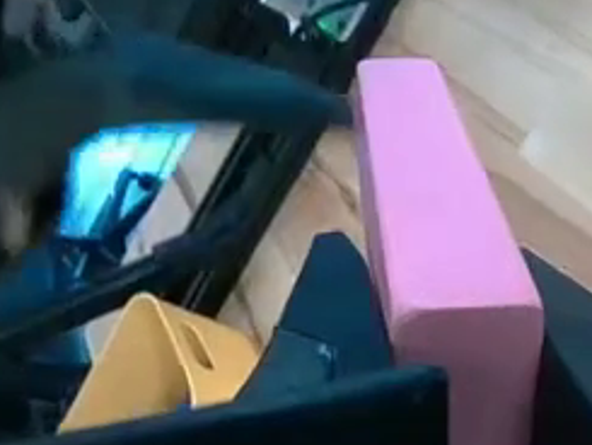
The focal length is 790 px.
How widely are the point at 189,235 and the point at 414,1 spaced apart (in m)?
0.235

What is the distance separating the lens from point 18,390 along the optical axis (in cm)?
290.9

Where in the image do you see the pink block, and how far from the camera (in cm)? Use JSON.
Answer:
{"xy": [438, 252], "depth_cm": 9.1}

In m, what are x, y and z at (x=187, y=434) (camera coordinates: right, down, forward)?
(-0.005, 0.011, 0.044)

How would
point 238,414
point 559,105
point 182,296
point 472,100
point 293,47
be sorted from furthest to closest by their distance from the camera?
1. point 182,296
2. point 293,47
3. point 472,100
4. point 559,105
5. point 238,414

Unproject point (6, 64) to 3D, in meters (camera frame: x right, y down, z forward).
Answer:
(-0.065, -0.036, 0.188)

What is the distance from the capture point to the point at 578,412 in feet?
0.233

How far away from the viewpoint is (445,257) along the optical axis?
0.090m

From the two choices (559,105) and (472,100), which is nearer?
(559,105)

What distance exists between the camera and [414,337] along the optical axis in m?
0.082

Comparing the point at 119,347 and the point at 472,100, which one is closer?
the point at 472,100

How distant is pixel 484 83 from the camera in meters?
0.448

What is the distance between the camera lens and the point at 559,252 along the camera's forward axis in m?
0.375

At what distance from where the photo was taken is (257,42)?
541 mm

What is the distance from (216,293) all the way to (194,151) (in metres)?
0.171

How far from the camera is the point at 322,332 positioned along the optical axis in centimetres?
8.4

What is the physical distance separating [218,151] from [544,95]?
1.155 feet

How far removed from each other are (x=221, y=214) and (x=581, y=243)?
0.305 m
